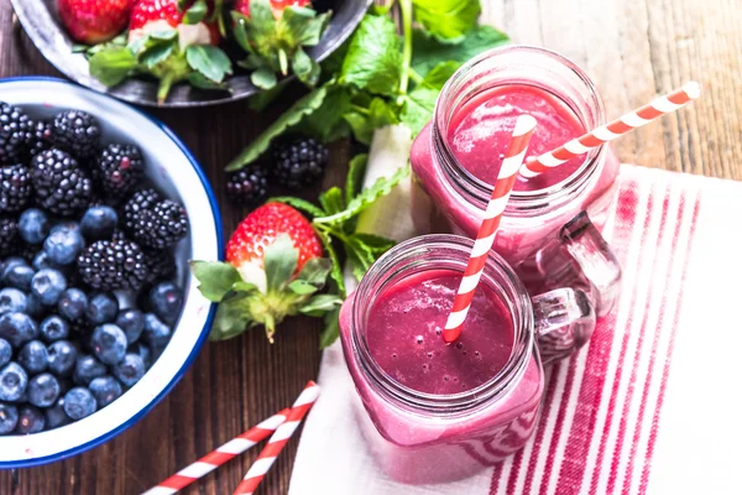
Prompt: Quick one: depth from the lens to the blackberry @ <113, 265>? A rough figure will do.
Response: The camera's distance to the blackberry @ <113, 265> comes out to 59 centimeters.

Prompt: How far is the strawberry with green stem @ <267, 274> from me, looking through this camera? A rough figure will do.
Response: From the lens, the strawberry with green stem @ <267, 274> is about 59 centimeters away.

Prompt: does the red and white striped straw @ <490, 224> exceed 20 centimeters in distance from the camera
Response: Yep

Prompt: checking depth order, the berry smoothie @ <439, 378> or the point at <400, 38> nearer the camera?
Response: Of the berry smoothie @ <439, 378> and the point at <400, 38>, the lower depth value goes to the berry smoothie @ <439, 378>.

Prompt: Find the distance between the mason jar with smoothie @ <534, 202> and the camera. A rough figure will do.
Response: From where the picture was taken, the mason jar with smoothie @ <534, 202> is about 53 centimeters away.

